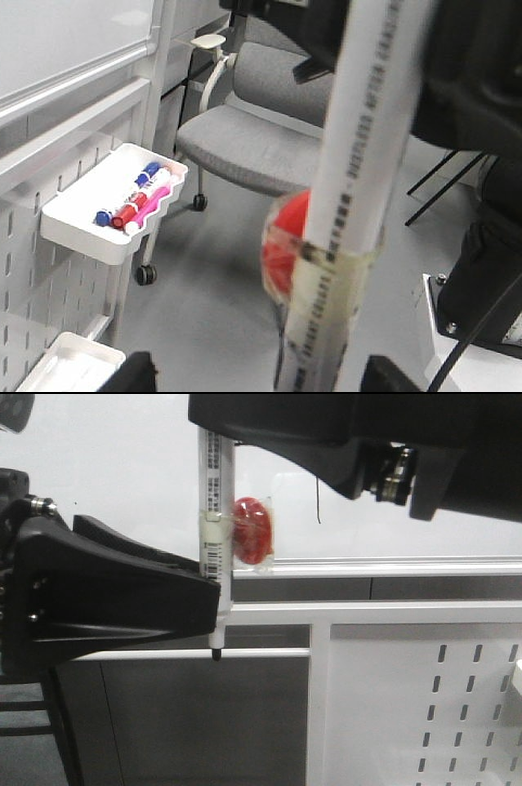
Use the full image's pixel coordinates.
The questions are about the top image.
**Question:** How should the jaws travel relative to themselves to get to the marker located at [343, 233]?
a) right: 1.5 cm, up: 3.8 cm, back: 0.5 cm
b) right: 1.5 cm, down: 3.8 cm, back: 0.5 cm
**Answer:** a) right: 1.5 cm, up: 3.8 cm, back: 0.5 cm

